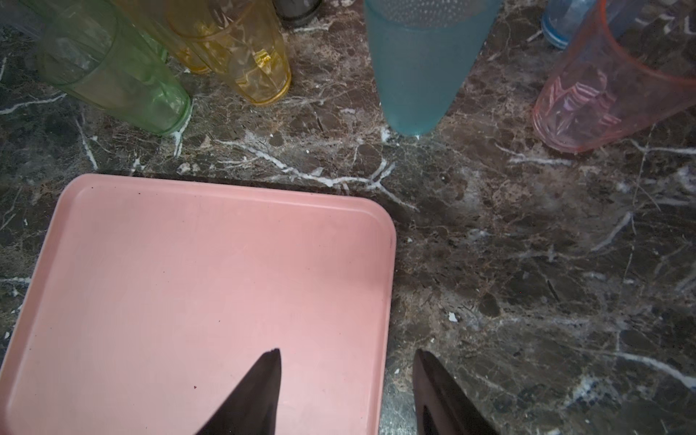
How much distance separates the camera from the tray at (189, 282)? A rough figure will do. About 25 centimetres.
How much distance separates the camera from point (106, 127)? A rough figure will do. About 31 centimetres.
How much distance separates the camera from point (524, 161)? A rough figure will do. About 22 centimetres.
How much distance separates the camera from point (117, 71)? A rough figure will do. About 21 centimetres.
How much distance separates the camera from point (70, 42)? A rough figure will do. About 23 centimetres.
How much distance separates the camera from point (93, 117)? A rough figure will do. About 32 centimetres.
